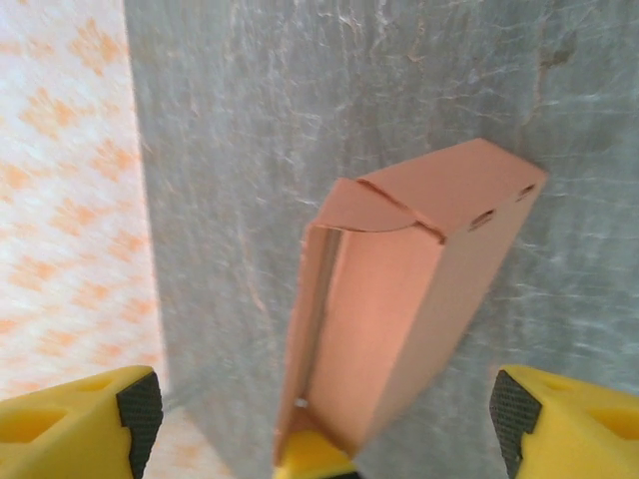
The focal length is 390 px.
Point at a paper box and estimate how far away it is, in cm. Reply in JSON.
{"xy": [406, 244], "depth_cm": 14.1}
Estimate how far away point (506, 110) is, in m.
0.195
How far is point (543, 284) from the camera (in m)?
0.208
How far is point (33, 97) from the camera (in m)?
0.435
